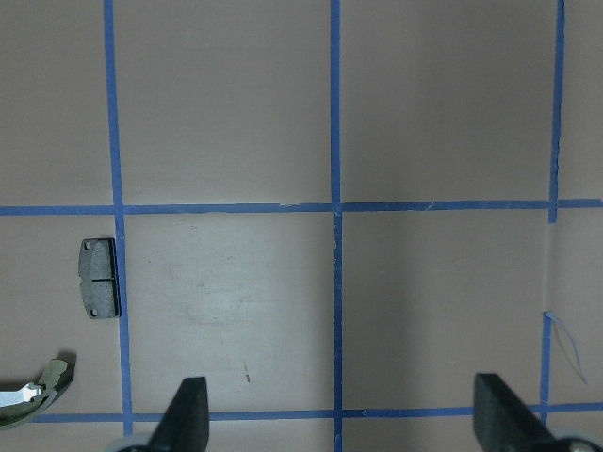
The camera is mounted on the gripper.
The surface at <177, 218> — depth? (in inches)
The camera is 19.0 in from the surface at <177, 218>.
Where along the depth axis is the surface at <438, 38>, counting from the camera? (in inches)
Close to 18.5 in.
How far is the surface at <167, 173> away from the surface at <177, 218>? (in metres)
They're about 0.051 m apart.
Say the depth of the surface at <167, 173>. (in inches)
It's roughly 18.8 in from the lens.
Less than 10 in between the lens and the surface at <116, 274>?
No
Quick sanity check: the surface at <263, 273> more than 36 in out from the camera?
No
